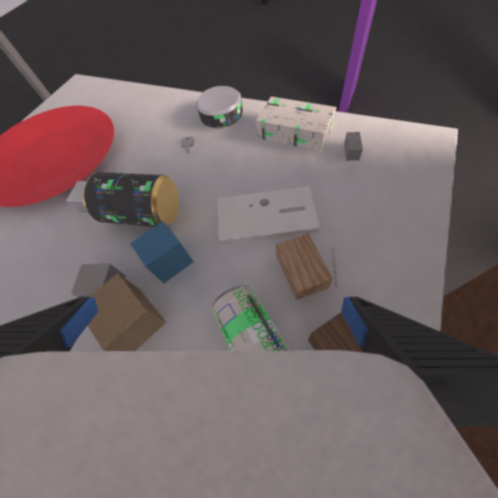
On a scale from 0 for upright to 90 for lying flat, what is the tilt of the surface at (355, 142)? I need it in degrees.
90
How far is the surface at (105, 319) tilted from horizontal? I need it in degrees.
0
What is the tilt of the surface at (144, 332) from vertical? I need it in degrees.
0
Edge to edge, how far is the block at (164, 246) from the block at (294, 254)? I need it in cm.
11.4
